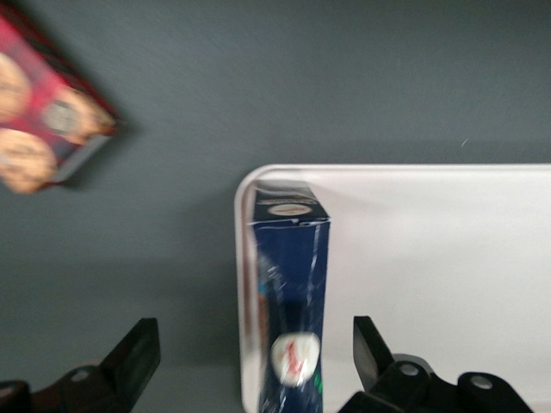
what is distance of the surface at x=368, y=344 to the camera 0.121 m
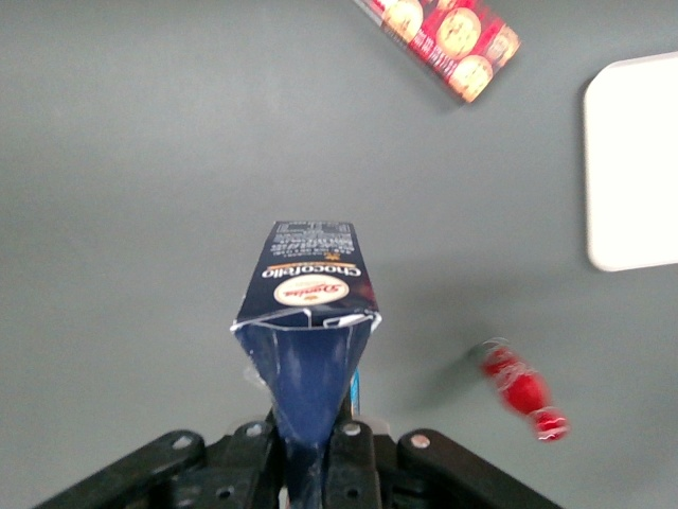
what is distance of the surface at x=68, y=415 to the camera 0.560 m
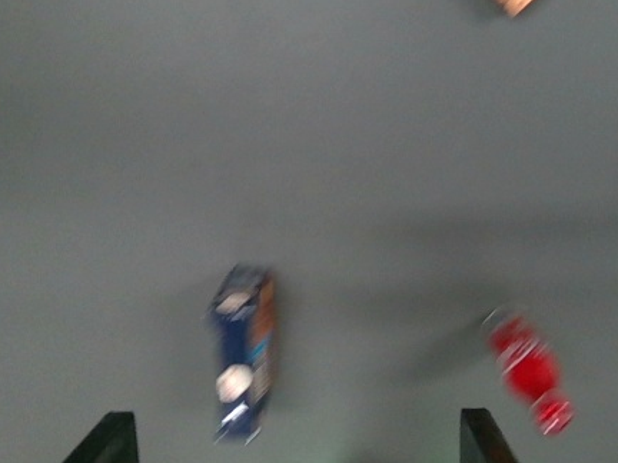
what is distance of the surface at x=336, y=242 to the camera 0.615 m
